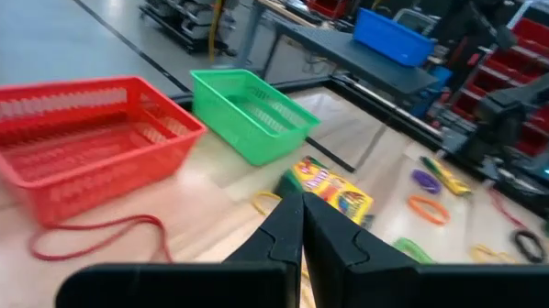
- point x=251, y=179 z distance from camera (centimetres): 34.4
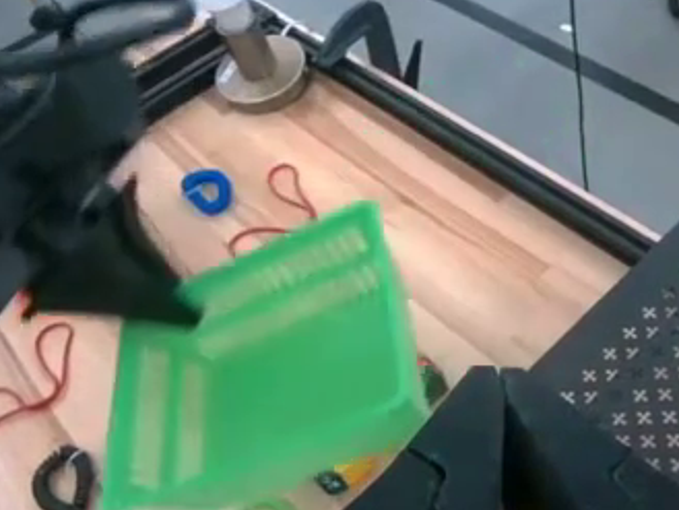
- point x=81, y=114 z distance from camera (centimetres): 30.3
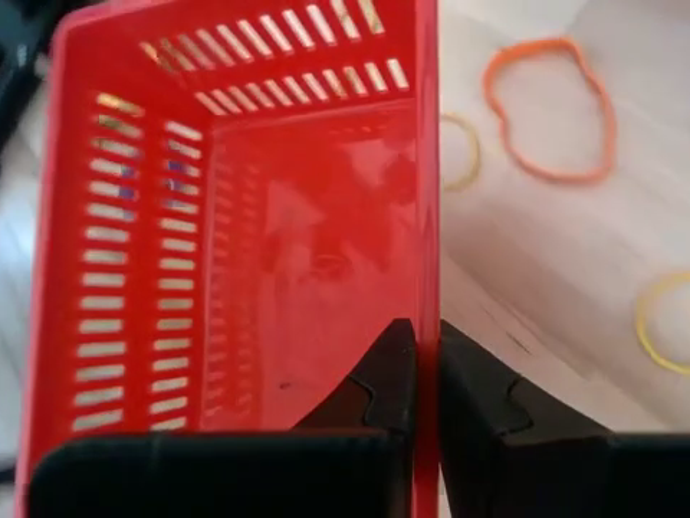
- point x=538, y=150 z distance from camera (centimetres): 18.7
